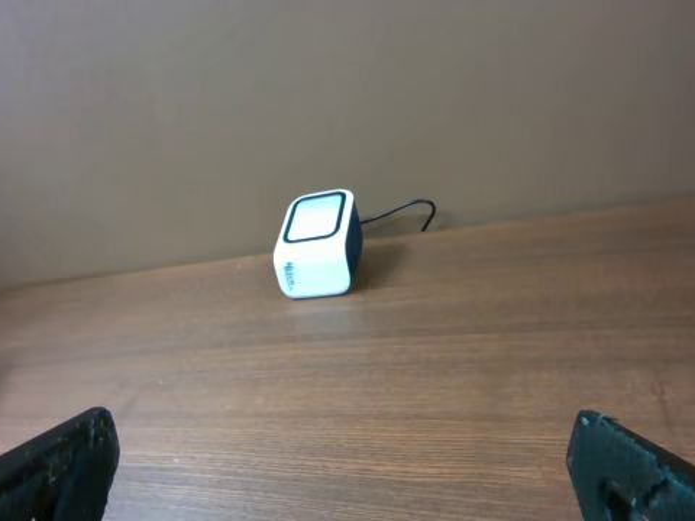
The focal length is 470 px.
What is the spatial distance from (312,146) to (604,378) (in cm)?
43.8

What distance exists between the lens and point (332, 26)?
1.785 feet

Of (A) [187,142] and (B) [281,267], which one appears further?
(A) [187,142]

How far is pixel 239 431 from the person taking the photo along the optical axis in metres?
0.377

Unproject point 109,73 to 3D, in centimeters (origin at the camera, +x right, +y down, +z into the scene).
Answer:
(-32.8, -25.9, 63.9)

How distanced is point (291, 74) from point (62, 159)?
1.349 feet

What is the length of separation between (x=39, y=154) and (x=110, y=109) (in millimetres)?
169

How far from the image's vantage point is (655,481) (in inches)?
2.75

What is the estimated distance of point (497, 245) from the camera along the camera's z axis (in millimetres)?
545

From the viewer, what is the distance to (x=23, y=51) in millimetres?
652

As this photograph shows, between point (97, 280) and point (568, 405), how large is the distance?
0.762 meters

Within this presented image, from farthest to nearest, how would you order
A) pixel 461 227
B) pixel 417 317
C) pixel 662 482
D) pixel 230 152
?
pixel 230 152 > pixel 461 227 > pixel 417 317 > pixel 662 482

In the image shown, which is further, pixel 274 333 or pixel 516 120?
pixel 516 120

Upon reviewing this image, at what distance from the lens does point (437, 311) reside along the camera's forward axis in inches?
17.94

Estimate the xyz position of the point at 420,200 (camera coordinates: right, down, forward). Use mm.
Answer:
(97, -79, 623)

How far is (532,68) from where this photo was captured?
0.516 meters

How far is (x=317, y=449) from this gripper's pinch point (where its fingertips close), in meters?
0.267

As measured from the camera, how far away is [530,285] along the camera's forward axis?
45.6cm

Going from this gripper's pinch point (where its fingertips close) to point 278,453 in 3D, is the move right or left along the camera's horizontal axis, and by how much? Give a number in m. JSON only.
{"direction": "left", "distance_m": 0.050}

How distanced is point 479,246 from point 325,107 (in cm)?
25.8

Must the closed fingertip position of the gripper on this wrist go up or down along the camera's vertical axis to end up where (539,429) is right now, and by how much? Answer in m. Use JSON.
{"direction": "down", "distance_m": 0.076}

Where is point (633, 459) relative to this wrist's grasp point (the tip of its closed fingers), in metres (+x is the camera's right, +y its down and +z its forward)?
(0.047, -0.003, -0.020)

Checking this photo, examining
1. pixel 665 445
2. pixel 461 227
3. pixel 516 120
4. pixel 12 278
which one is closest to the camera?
pixel 665 445

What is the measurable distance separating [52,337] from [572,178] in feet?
2.323

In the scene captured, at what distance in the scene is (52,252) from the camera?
0.830 m

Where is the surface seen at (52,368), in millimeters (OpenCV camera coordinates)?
(-355, 130, 559)

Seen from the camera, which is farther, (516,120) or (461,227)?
(461,227)
